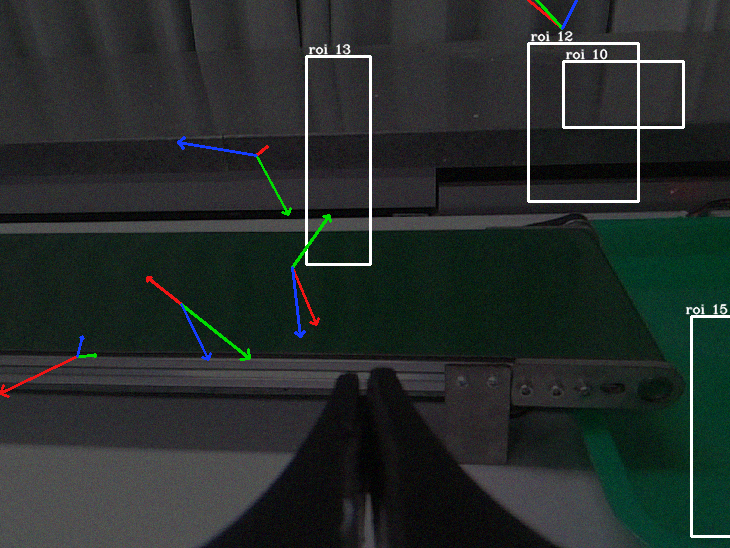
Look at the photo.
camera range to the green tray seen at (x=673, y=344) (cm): 38.9
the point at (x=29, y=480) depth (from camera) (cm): 33.0
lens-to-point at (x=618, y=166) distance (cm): 56.4
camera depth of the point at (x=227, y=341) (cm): 31.3
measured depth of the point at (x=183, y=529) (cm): 29.4
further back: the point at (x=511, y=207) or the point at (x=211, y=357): point at (x=511, y=207)
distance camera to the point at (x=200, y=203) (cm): 61.9
